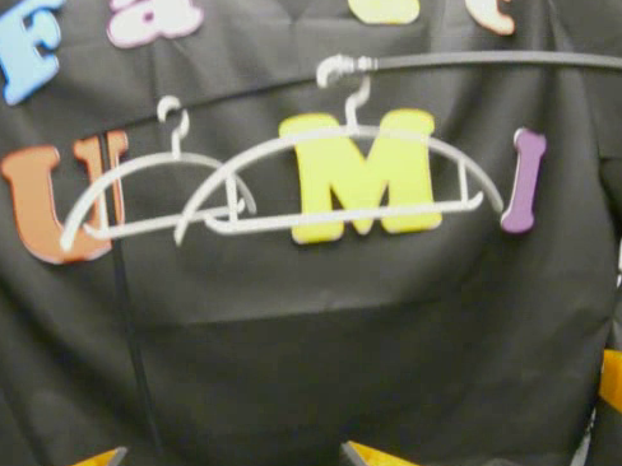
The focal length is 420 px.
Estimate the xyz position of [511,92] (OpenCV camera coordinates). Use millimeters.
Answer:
(466, -368, 797)

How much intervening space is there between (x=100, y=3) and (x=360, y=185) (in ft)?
2.35

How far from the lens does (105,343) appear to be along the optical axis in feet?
2.40

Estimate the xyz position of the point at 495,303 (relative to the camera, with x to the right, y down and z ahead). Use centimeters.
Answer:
(41.5, 16.3, 83.0)

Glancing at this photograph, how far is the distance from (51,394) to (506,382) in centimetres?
108.2

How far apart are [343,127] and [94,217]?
0.52 m

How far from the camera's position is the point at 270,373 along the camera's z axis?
0.75 m

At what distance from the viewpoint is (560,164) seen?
0.81m

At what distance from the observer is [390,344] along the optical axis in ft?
2.58

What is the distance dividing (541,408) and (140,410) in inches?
40.04

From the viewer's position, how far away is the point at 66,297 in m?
0.72

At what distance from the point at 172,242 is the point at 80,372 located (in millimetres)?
390

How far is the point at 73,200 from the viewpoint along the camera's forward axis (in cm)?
72.8

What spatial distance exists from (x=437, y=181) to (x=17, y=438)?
119.1 cm

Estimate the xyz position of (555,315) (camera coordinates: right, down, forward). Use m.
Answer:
(0.604, 0.199, 0.847)

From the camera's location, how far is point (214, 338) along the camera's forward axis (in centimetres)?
74.0

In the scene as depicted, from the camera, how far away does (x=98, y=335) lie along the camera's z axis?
0.73 meters

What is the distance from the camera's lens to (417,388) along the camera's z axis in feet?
2.64
